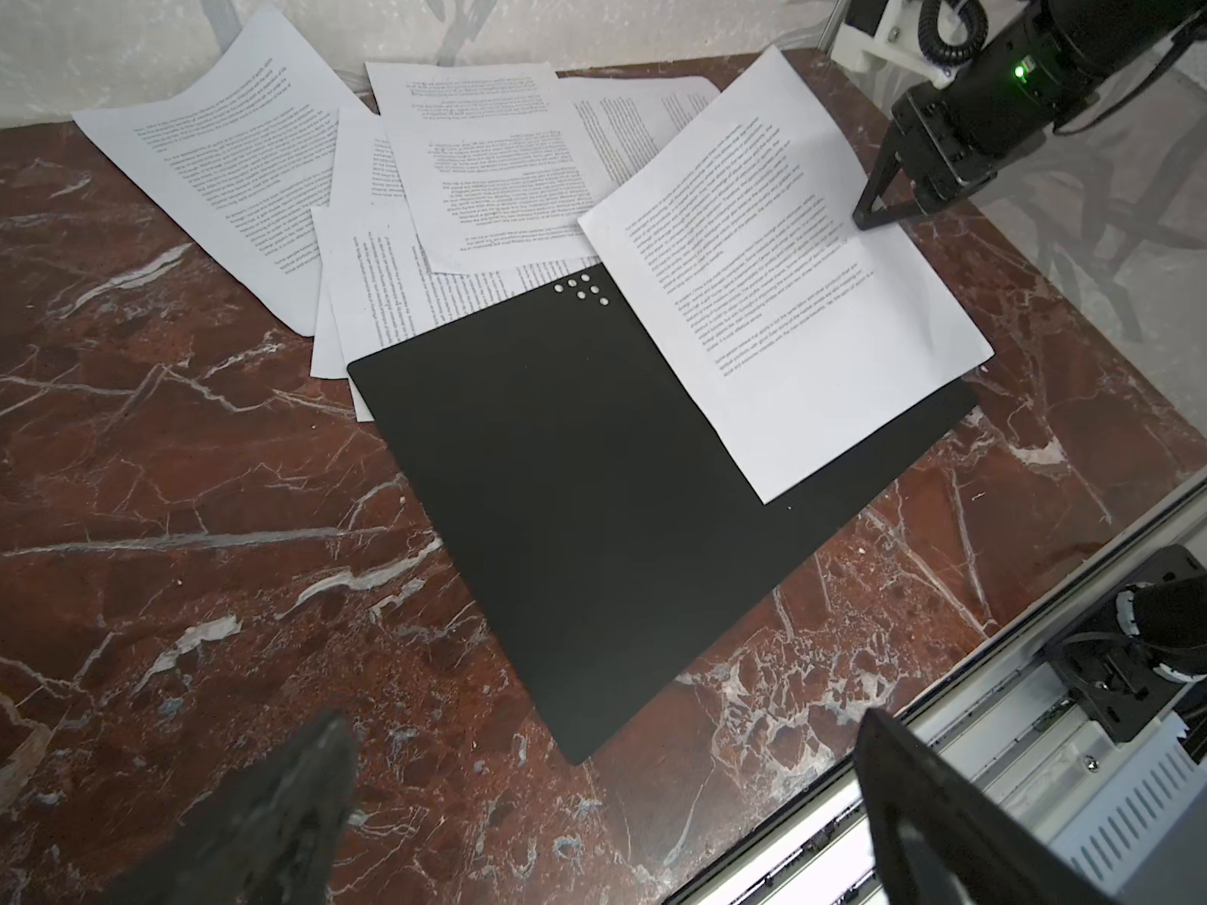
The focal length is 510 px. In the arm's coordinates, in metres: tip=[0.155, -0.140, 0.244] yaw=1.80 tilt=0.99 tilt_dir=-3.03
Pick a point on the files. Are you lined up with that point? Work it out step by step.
Files: at (783, 299)
Where the gripper would land, going straight down: (525, 751)
Error right in the picture ≈ 0.192 m
Error up in the picture ≈ 0.311 m
Picture right, in the arm's axes = (cos(yaw), sin(yaw)) = (cos(1.80), sin(1.80)) = (-0.227, 0.974)
Picture up, in the arm's axes = (-sin(yaw), cos(yaw)) = (-0.974, -0.227)
Move = error right * picture right + error up * picture up = 0.192 * (-0.227, 0.974) + 0.311 * (-0.974, -0.227) = (-0.346, 0.116) m
Target = tip + move = (0.155, -0.140) + (-0.346, 0.116) = (-0.191, -0.024) m
Length of the move = sqrt((-0.346)^2 + 0.116^2) = 0.365 m
Lined up (within 0.02 m)? 0.365 >= 0.02, so no
